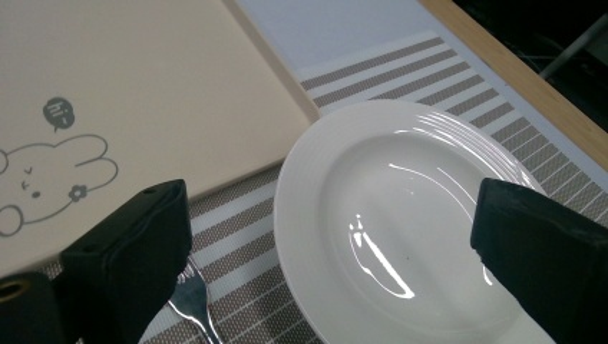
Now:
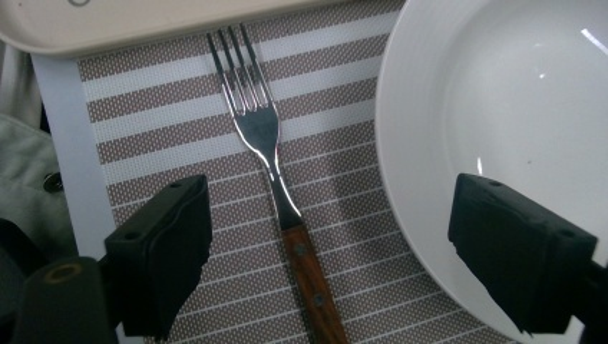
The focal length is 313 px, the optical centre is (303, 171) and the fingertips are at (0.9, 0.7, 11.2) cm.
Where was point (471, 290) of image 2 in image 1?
out of view
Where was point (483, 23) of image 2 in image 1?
[341, 168]
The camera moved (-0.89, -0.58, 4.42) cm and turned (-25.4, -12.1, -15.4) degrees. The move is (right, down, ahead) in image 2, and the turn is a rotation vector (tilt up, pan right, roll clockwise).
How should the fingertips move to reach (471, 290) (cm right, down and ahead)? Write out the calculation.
Same point in image 1: out of view, so can't triangulate
Depth: about 13.7 cm
Right of the camera = (x - centre x) * depth / focal length = (471 - 303) * 13.7 / 313 = 7.4 cm
Down from the camera = (y - centre y) * depth / focal length = (290 - 171) * 13.7 / 313 = 5.2 cm
From the fingertips = (right, down, depth) - fingertips = (7.4, 5.2, 13.7) - (0.9, 0.7, 11.2) = (6.5, 4.5, 2.5) cm
Between the fingers? no
